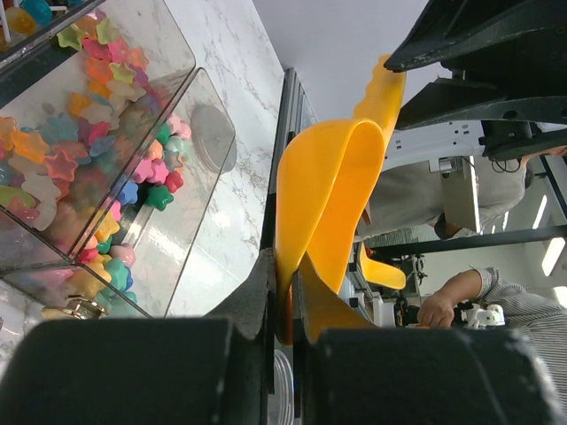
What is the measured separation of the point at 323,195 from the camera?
13.0cm

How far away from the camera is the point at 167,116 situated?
0.268 m

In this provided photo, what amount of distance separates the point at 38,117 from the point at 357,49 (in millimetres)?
719

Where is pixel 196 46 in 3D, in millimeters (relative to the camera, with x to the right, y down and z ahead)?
(-117, -212, 437)

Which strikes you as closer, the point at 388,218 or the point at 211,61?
the point at 211,61

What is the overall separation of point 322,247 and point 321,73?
0.772 meters

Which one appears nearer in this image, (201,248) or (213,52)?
(201,248)

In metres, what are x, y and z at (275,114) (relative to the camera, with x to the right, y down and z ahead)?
(-0.024, -0.193, 0.676)

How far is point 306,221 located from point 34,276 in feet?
0.533

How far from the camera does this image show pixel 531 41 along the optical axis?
0.226 m

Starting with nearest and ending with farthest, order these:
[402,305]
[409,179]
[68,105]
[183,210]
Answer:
[68,105], [183,210], [402,305], [409,179]

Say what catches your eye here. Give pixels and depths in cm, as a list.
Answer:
- box [89, 168]: 23.8 cm

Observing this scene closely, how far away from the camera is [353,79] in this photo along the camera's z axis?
860 millimetres

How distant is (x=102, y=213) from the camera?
20.2 centimetres

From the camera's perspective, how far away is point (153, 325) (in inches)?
1.36

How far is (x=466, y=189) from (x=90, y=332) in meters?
1.207

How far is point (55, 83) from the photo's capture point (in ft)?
0.803

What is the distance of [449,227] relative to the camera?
138.4 centimetres
